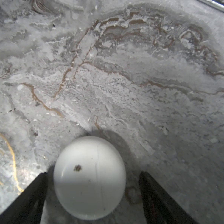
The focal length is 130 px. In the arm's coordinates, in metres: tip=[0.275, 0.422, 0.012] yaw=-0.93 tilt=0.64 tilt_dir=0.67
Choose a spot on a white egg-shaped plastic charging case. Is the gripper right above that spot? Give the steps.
White egg-shaped plastic charging case: at (89, 178)
Where the gripper would land: (92, 180)
Offset right in the picture ≈ -0.002 m
Offset up in the picture ≈ 0.006 m
Picture right, in the arm's axes = (cos(yaw), sin(yaw)) = (cos(-0.93), sin(-0.93)) = (0.598, -0.802)
Picture up, in the arm's axes = (-sin(yaw), cos(yaw)) = (0.802, 0.598)
Move = offset right · picture right + offset up · picture up = -0.002 · (0.598, -0.802) + 0.006 · (0.802, 0.598) = (0.004, 0.005) m
Goal = tip + move = (0.275, 0.422) + (0.004, 0.005) = (0.279, 0.427) m
Distance to move = √(0.004² + 0.005²) = 0.006 m
Lined up (within 0.02 m)? 0.006 < 0.02, so yes
